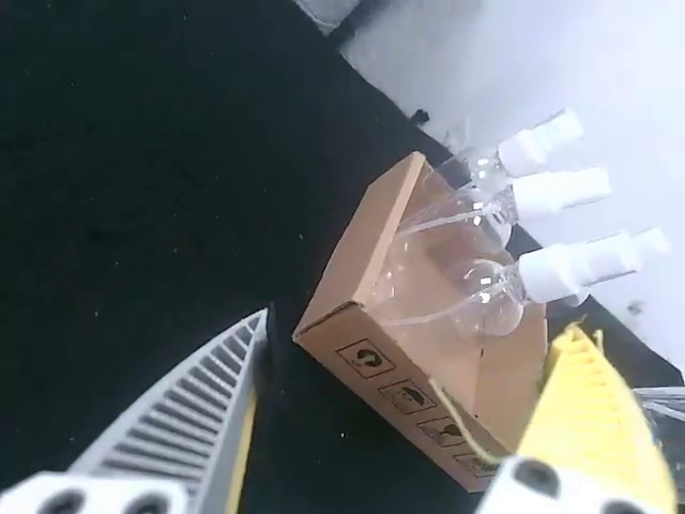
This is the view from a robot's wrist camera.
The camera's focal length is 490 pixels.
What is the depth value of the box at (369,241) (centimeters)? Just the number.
26.9

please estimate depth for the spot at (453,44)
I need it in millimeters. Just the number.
613

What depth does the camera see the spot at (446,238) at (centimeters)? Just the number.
28.4

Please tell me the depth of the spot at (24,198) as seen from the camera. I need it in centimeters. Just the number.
20.1

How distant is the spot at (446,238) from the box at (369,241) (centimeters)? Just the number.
4.9

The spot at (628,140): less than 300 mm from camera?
No

